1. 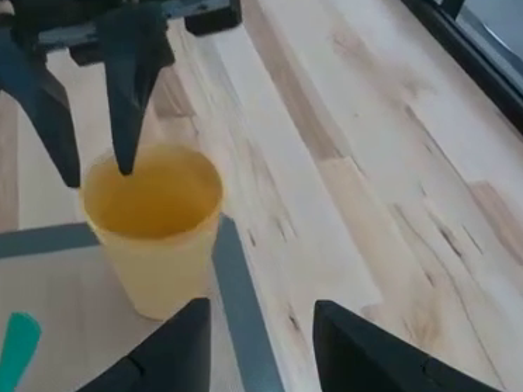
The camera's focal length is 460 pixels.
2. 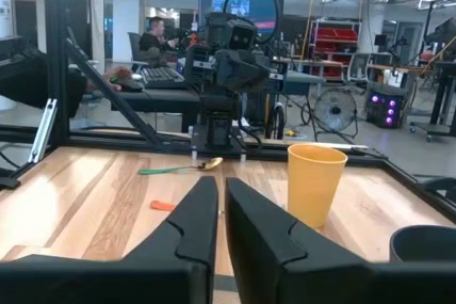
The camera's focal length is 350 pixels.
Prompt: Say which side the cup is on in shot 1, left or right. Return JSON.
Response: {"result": "left"}

